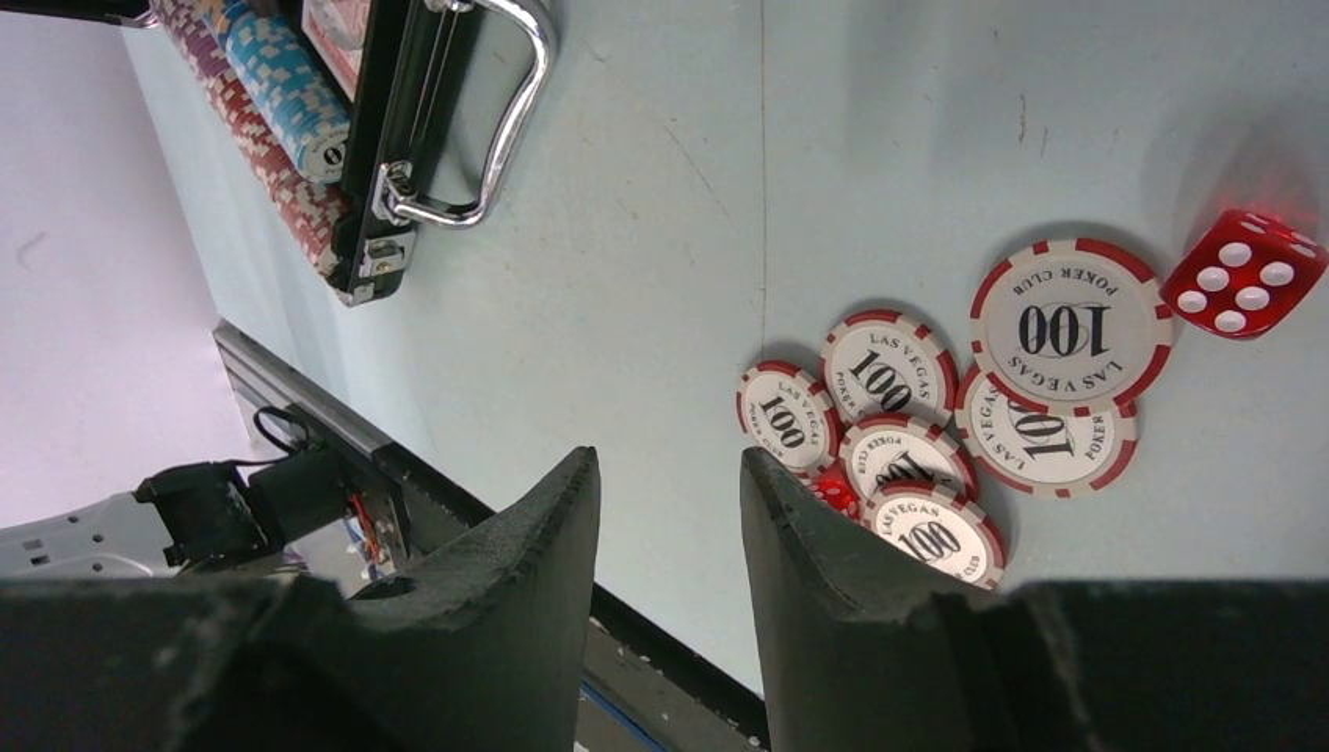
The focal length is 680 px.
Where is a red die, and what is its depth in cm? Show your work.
Pixel: (1246, 274)
Opposite edges: (1205, 329), (1285, 223)
Span in pixels = sqrt((1285 - 1205)**2 + (329 - 223)**2) = 133 px
Physical span ~ 2.2 cm
Distance from the camera = focal length * physical span / span in pixels = 680 * 2.2 / 133 = 11.2 cm
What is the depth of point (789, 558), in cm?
8.5
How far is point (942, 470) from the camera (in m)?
0.180
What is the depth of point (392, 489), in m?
0.486
